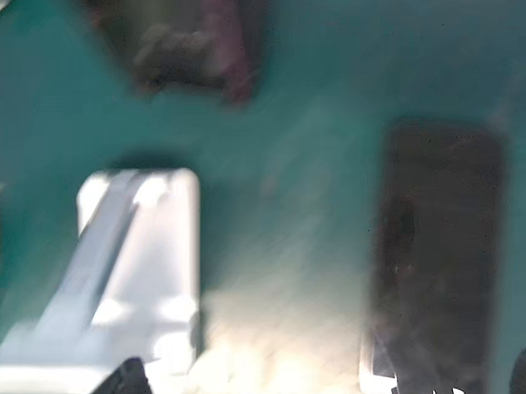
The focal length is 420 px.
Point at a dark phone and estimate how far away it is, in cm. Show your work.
Position in the image: (425, 346)
Edge pixels: (375, 259), (495, 270)
Size in pixels = sqrt((495 - 375)**2 + (270 - 259)**2) = 121 px
Physical size ~ 6.8 cm
Distance from the camera = focal length * physical size / size in pixels = 420 * 6.8 / 121 = 23.6 cm
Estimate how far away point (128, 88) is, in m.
0.256
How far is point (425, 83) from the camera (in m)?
0.248
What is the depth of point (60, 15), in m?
0.261
